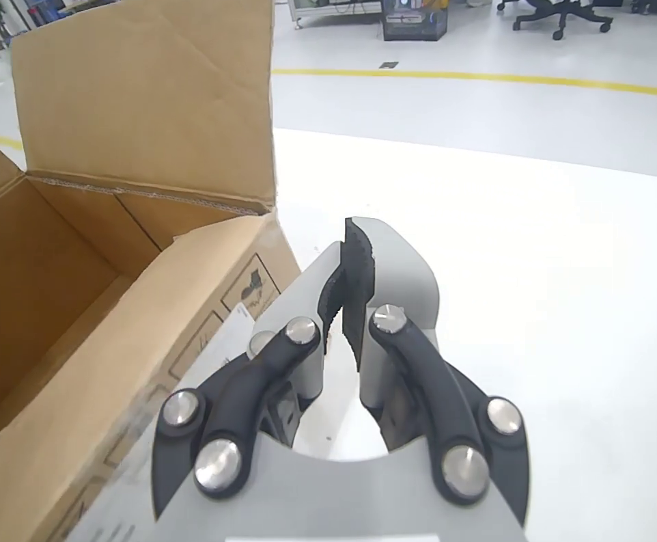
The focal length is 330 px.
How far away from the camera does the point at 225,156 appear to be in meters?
0.19

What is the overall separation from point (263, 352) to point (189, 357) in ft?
0.31

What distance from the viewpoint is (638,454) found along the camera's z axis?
0.20m

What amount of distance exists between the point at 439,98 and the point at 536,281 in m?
1.75

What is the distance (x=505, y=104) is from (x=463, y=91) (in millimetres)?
267

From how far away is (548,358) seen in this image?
0.26 meters

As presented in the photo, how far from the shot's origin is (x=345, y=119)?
1756 millimetres

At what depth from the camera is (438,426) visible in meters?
0.06

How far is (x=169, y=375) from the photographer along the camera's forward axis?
151 mm

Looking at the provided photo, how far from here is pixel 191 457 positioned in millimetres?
65

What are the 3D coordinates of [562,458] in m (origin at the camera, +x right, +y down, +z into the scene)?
(0.160, 0.131, 0.216)

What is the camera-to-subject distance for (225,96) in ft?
0.58

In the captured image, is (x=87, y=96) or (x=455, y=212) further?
(x=455, y=212)

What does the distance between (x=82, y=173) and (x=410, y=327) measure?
306mm

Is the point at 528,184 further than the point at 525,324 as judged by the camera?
Yes

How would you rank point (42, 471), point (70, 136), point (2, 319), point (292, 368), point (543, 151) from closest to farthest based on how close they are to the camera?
point (292, 368) < point (42, 471) < point (70, 136) < point (2, 319) < point (543, 151)

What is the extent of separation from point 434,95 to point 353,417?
1917 millimetres

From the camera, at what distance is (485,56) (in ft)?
6.27

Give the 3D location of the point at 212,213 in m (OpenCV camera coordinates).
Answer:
(-0.075, -0.036, 0.210)

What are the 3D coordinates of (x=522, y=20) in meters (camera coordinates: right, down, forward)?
(1.384, -1.795, 2.047)

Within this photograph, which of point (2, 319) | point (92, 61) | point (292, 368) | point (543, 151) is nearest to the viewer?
point (292, 368)

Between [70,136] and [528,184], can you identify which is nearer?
[70,136]

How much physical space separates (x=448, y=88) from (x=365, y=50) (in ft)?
3.17
